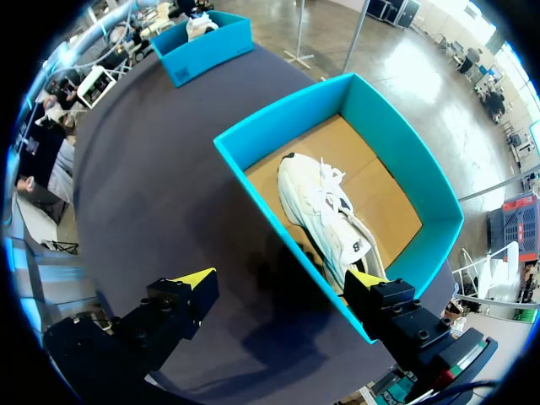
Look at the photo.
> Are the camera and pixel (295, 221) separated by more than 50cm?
no
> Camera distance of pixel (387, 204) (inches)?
13.8
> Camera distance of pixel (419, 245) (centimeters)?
29.4
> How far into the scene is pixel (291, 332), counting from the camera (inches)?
12.0
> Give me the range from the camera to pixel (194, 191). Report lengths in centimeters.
35.0
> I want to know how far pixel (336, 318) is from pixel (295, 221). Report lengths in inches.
9.1
